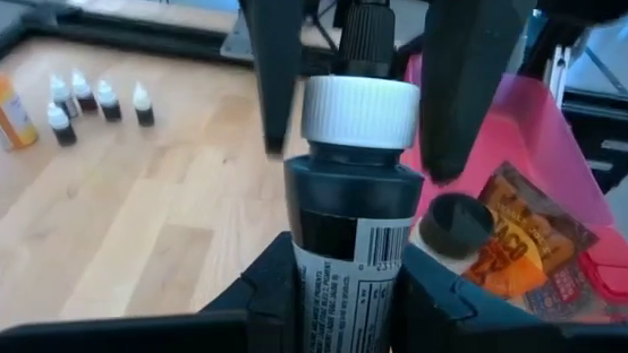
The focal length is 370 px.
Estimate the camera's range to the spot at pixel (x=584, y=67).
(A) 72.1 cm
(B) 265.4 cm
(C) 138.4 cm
B
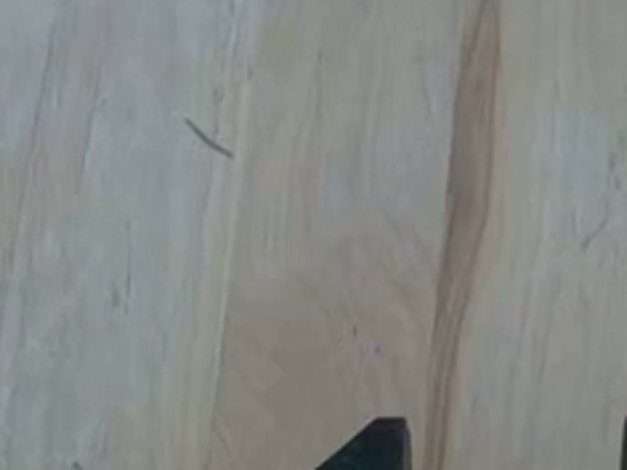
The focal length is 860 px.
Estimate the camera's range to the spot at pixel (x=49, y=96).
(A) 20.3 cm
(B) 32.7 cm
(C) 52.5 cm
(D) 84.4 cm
A
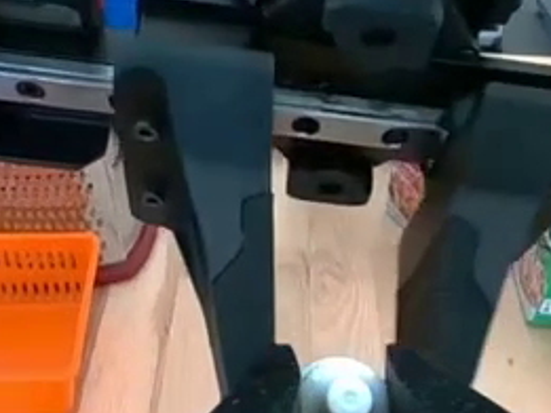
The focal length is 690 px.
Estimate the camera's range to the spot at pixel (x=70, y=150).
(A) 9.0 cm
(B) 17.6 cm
B
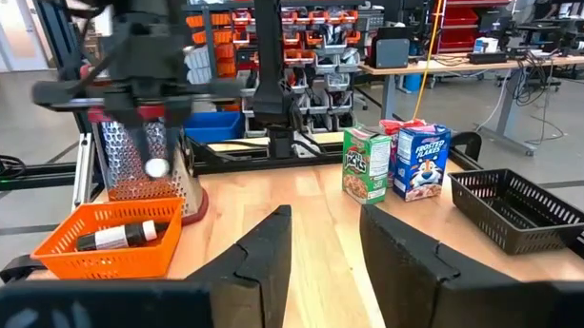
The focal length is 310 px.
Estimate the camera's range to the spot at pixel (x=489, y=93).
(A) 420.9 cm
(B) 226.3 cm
A
